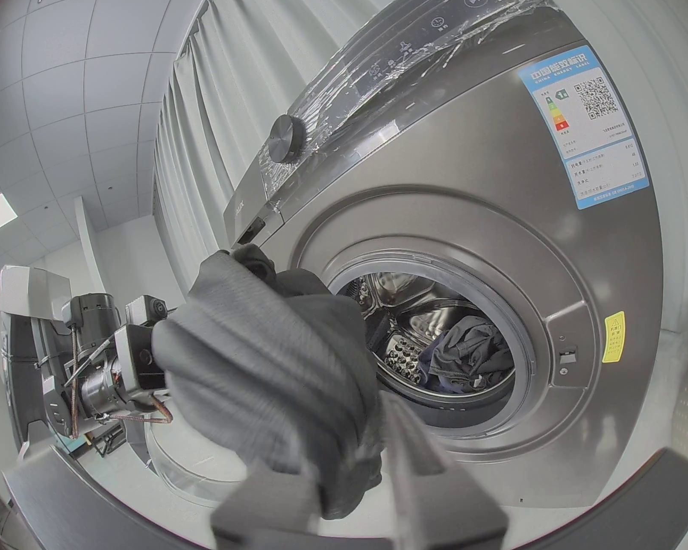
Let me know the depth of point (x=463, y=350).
The distance between the lens and point (x=463, y=350) is 0.368 metres.
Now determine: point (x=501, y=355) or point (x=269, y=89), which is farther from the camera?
Of point (x=501, y=355) and point (x=269, y=89), the one with the larger depth is point (x=269, y=89).
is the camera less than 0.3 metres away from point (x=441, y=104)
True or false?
True.
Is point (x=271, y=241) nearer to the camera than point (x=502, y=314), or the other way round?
Of point (x=502, y=314) and point (x=271, y=241), the camera is closer to point (x=502, y=314).
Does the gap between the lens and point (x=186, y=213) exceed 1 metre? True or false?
True.
